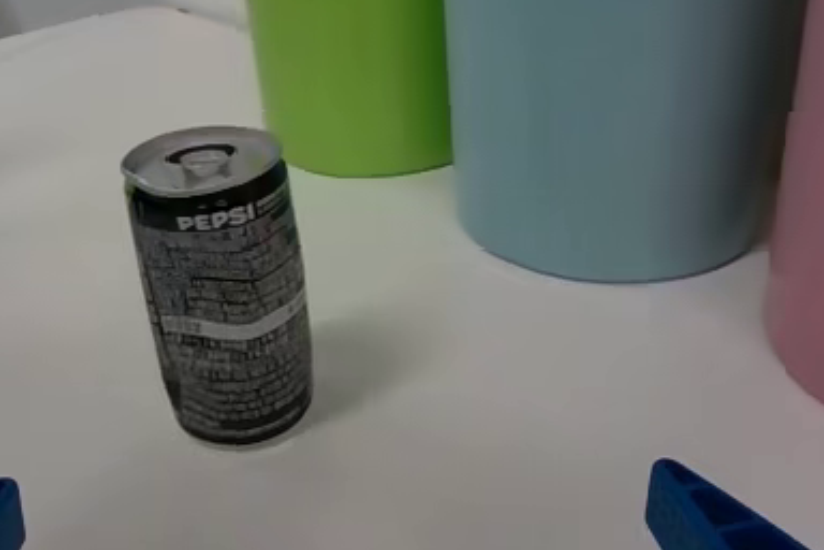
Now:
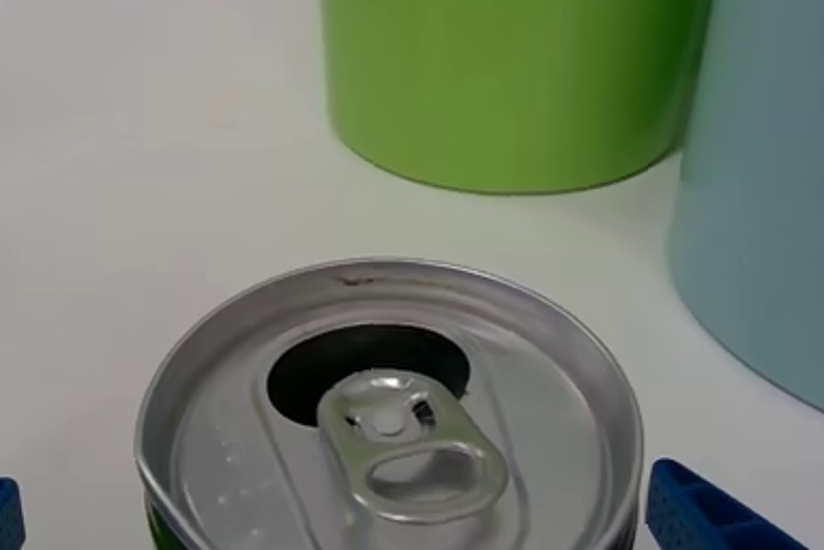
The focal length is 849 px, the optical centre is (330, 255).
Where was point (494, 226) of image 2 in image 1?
[360, 195]
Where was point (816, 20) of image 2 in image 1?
[471, 52]
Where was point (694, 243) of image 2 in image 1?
[458, 187]
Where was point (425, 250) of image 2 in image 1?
[315, 208]
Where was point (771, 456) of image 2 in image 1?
[480, 286]
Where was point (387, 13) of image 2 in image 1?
[289, 69]
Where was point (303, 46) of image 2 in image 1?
[259, 103]
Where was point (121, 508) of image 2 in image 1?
[128, 322]
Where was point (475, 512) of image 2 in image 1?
[229, 183]
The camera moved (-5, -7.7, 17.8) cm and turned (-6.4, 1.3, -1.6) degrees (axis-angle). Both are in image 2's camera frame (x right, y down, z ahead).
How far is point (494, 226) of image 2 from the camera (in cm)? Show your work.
Match in image 1: (360, 195)
Lens distortion: small
Without the rotation = (360, 195) rotated by (6.4, -1.3, 1.6) degrees = (344, 99)
Shift in x = 344 - 494 = -150 px
Pixels from centre = 344 - 330 = 14 px
Depth = (focal length · move right - pixels from centre · move ahead) / shift = (849 · (-5) - 14 · 17.8) / (-150) = (-4245 - 249.2) / (-150) = -4494.2 / (-150) = 30.0 cm
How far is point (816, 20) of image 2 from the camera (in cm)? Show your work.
Match in image 1: (471, 52)
Lens distortion: small
Without the rotation = (471, 52) rotated by (6.4, -1.3, 1.6) degrees = (463, -47)
Shift in x = 463 - 816 = -353 px
Pixels from centre = 463 - 330 = 133 px
Depth = (focal length · move right - pixels from centre · move ahead) / shift = (849 · (-5) - 133 · 17.8) / (-353) = (-4245 - 2367.4) / (-353) = -6612.4 / (-353) = 18.7 cm
